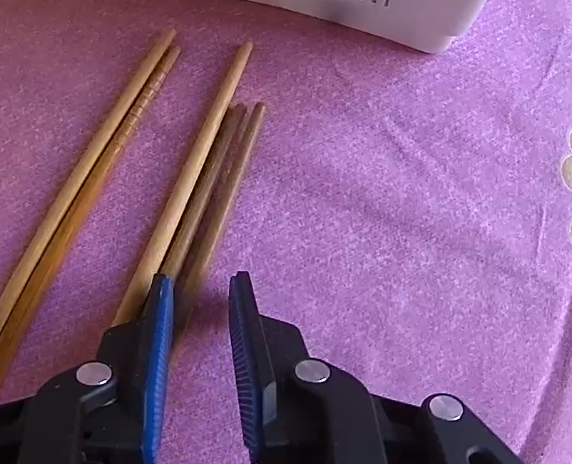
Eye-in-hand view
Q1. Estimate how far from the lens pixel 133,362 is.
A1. Around 8.4 cm.

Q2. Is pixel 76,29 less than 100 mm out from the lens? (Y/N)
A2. N

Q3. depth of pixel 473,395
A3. 13.0 cm from the camera.

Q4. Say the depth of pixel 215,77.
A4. 14.4 cm from the camera.

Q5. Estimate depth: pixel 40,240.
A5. The depth is 12.9 cm.

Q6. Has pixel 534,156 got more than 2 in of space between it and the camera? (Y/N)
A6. Y

